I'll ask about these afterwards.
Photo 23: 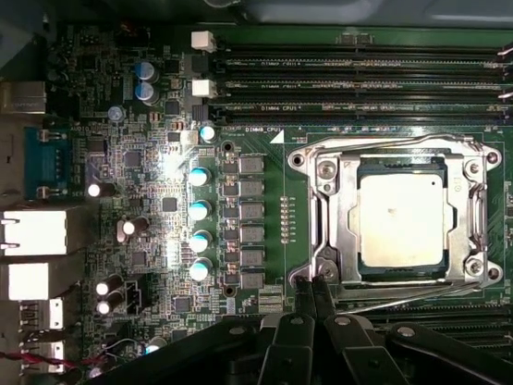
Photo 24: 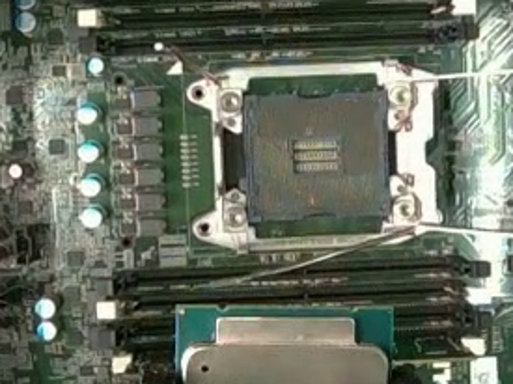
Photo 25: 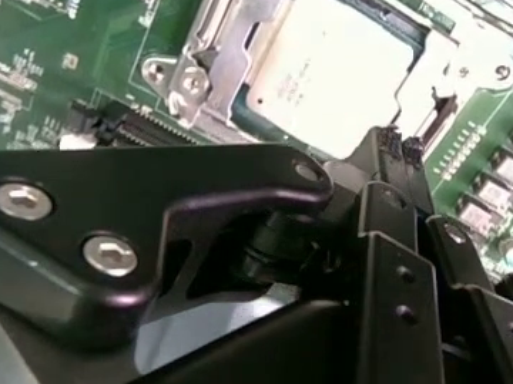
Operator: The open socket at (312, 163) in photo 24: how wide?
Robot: 8.6 centimetres
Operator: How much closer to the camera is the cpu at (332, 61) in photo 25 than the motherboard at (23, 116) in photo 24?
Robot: 13.2 centimetres
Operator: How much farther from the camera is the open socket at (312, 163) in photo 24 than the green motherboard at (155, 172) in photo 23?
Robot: 13.5 centimetres
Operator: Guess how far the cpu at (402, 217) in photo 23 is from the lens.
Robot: 16.8 centimetres
